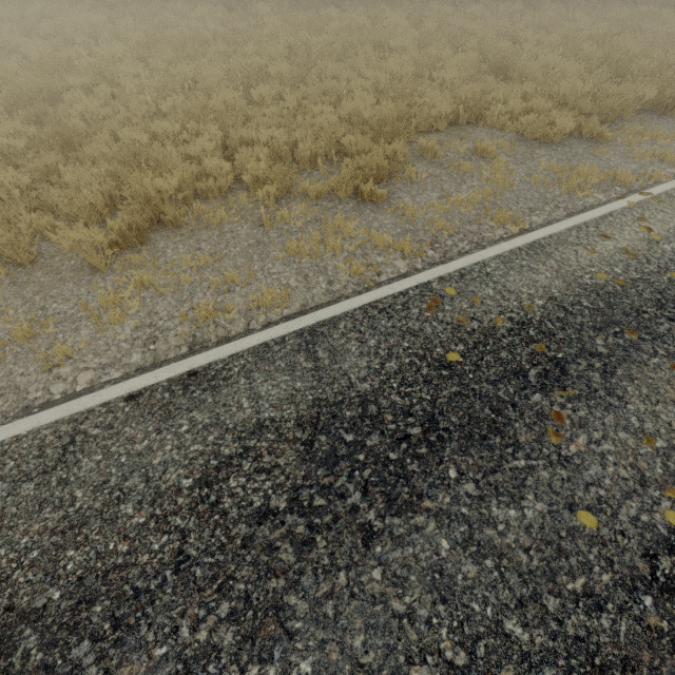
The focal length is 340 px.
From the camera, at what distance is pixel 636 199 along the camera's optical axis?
216 inches

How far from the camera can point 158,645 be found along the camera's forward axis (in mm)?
2172

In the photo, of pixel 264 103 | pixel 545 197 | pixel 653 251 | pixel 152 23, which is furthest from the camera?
pixel 152 23

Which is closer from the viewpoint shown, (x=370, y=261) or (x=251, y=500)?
(x=251, y=500)

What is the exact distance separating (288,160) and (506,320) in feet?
17.2

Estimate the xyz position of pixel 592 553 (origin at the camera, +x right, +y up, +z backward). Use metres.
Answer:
(1.88, -1.60, -2.50)

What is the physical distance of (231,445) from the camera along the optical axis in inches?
117

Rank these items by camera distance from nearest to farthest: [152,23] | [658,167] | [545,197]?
[545,197]
[658,167]
[152,23]

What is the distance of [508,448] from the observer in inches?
116

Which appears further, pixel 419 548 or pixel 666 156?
pixel 666 156

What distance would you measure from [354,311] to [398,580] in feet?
8.49

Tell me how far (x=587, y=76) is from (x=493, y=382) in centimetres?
1027

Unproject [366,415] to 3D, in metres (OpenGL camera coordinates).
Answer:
(0.27, -0.72, -3.15)

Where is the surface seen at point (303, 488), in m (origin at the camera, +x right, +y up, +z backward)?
(-0.28, -1.24, -2.76)

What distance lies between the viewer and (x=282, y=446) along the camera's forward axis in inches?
117

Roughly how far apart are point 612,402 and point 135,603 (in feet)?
14.1

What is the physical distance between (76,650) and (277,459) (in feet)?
5.49

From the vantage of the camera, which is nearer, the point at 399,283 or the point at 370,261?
the point at 399,283

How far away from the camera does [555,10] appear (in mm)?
12211

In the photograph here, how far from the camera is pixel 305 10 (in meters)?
12.8

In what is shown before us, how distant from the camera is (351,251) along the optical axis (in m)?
4.86

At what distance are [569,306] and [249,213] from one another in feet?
15.3

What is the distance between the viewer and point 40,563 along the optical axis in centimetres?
245
